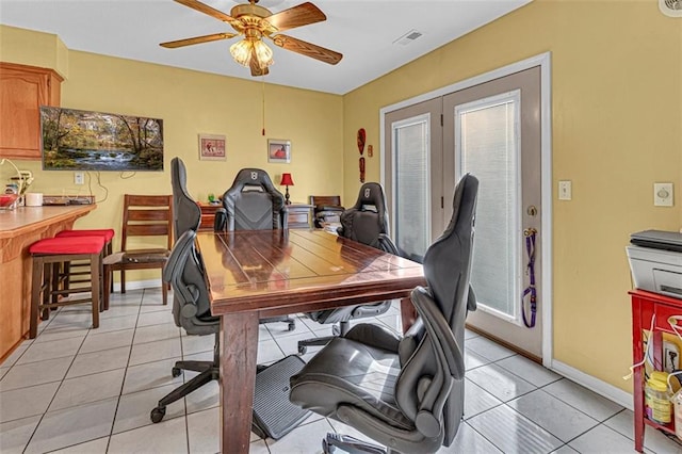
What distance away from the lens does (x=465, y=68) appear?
3.02 m

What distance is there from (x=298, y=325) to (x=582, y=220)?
2258mm

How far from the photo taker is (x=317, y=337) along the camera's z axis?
2814 millimetres

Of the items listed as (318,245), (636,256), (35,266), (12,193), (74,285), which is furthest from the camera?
(74,285)

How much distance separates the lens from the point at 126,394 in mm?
2002

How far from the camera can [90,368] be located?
2293 mm

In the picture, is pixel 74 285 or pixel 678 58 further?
pixel 74 285

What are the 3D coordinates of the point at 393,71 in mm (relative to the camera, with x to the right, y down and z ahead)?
(601, -1767, 4004)

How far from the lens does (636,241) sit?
159 centimetres

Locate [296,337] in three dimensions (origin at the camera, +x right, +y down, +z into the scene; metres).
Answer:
(-0.36, 0.89, 2.82)

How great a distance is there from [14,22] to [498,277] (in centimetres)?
468

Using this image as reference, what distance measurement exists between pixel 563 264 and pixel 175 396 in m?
2.46

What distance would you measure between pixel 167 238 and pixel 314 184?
2057mm

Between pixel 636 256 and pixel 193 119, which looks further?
pixel 193 119

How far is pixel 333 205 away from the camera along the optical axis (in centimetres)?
514

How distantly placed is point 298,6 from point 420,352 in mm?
2011

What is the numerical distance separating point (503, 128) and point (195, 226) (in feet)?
7.61

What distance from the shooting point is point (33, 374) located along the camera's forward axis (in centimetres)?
221

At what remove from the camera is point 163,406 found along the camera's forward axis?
1.79m

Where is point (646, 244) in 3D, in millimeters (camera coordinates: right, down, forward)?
(1355, 78, 1559)

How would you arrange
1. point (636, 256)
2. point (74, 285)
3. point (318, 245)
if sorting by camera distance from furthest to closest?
point (74, 285) > point (318, 245) > point (636, 256)

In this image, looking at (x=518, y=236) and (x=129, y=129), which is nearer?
(x=518, y=236)

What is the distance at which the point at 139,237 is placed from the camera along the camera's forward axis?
13.3 feet
